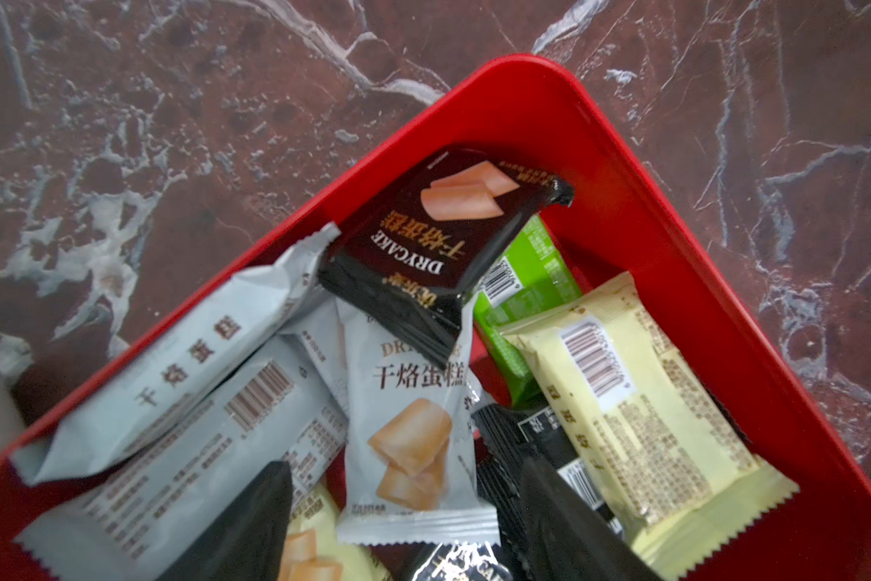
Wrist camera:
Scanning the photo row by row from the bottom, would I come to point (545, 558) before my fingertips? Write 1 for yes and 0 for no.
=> 1.
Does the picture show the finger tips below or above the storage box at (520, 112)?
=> In the picture, the finger tips are below the storage box at (520, 112).
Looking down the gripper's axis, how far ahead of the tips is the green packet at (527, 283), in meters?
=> Approx. 0.053 meters.
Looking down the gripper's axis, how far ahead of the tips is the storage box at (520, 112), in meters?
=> Approx. 0.056 meters.
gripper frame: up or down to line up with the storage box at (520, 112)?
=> Shift up.
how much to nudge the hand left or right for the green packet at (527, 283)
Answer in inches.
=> About 1.9 inches right, I think.
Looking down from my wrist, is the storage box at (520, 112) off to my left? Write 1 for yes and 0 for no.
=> 0
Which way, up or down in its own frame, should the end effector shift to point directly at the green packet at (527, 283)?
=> The gripper should go up.
